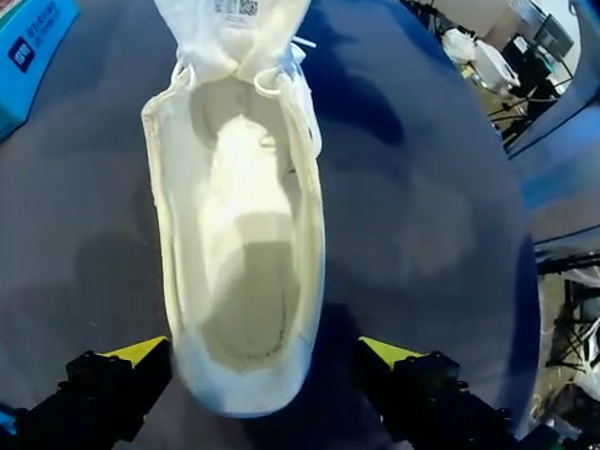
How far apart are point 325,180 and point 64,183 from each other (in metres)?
0.259

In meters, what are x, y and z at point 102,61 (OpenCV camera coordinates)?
(-0.253, -0.233, 0.224)

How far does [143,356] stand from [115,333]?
5.38 inches

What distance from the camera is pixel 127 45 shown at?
0.234m

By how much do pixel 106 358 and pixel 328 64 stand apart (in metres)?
0.308

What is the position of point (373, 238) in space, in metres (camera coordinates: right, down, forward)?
(0.061, 0.010, 0.207)

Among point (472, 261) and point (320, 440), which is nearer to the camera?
point (320, 440)

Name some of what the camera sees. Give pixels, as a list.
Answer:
- shoe (237,188)

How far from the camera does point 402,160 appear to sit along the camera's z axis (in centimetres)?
23.0

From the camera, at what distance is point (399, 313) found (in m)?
0.196

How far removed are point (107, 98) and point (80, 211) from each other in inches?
5.46

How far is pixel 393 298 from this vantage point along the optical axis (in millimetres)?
198

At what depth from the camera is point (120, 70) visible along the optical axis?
0.222 meters

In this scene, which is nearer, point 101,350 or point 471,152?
point 101,350

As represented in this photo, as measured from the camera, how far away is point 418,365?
2.72 inches

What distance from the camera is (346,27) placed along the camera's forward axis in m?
0.277

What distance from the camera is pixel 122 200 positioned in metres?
0.187

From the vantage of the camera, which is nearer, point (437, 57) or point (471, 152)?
point (471, 152)
